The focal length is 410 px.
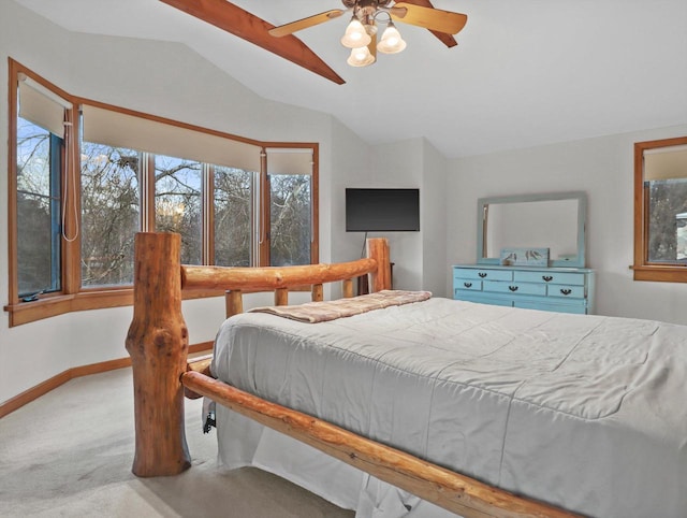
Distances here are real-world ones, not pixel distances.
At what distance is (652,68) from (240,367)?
3.66 meters

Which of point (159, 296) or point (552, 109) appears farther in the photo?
point (552, 109)

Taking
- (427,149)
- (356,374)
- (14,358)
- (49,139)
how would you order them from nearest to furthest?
1. (356,374)
2. (14,358)
3. (49,139)
4. (427,149)

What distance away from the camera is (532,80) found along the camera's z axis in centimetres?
347

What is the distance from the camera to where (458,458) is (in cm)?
106

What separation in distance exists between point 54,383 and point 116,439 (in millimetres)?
1161

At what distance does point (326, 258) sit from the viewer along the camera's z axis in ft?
14.9

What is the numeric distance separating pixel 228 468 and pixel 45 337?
1.96m

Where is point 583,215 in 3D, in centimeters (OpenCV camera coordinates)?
(237, -43, 400)

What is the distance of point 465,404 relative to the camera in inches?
41.3

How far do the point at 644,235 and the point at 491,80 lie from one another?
202cm

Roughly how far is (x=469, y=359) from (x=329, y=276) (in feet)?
4.34

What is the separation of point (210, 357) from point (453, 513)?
142cm

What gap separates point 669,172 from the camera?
11.9ft

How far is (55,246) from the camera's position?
3.14m

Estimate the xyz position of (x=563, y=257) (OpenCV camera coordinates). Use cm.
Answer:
(222, -2, 410)

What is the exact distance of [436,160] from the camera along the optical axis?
189 inches

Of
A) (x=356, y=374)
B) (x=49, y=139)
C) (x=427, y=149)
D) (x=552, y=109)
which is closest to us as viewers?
(x=356, y=374)

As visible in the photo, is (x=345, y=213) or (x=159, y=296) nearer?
(x=159, y=296)

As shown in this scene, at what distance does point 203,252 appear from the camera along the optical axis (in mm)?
4125

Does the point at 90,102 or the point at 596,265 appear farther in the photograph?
the point at 596,265

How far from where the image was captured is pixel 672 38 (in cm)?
281

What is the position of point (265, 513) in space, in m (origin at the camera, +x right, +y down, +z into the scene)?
(-0.30, 0.99, 1.58)
